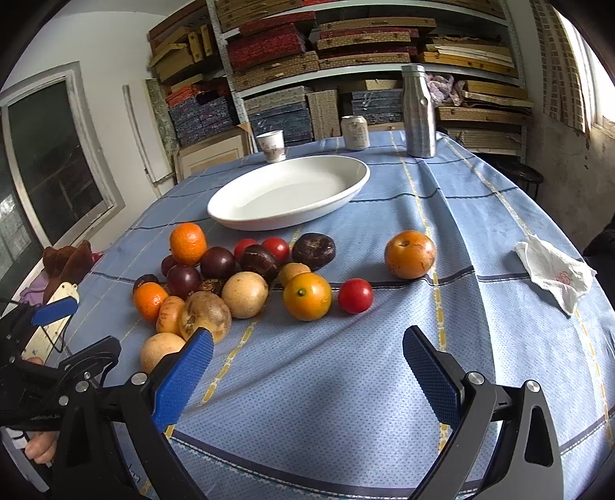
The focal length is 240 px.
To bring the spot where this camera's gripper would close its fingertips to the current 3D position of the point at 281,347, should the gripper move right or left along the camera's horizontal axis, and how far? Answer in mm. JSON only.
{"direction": "left", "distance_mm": 22}

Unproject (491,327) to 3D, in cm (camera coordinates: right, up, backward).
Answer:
(12.8, -4.6, -12.5)

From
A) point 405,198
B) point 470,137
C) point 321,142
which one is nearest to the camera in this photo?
point 405,198

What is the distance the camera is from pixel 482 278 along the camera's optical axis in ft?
0.559

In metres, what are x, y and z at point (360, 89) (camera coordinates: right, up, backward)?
(0.304, 1.022, -1.110)

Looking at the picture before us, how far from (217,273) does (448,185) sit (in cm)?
35.5

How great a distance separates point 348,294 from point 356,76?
4.991 ft

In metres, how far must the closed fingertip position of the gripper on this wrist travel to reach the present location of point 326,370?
0.032

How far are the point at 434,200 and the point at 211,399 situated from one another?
0.326m

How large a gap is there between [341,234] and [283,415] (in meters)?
0.201

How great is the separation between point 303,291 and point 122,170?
63.62 inches

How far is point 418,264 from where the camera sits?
17.1 cm

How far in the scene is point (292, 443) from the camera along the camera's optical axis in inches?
3.96

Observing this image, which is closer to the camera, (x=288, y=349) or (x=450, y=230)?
(x=288, y=349)

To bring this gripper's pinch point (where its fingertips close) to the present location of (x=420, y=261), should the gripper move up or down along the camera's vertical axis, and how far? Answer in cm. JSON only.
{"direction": "up", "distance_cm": 3.7}

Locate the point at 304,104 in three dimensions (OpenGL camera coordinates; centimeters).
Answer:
(-3.0, 95.6, -121.1)

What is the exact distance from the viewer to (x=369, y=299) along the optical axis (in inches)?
6.73

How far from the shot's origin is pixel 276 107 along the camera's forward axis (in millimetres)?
1239

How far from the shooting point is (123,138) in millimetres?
1026

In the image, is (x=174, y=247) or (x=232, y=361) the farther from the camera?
(x=174, y=247)

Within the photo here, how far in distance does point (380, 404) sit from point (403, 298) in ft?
0.287

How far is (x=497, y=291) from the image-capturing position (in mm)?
155

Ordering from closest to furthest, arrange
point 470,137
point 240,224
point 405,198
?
point 240,224, point 405,198, point 470,137

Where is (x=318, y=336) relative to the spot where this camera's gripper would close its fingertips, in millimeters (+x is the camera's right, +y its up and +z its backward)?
(6, -19, -43)

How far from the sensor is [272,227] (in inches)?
10.91

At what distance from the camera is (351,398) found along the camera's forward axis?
0.391ft

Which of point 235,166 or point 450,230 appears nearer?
point 450,230
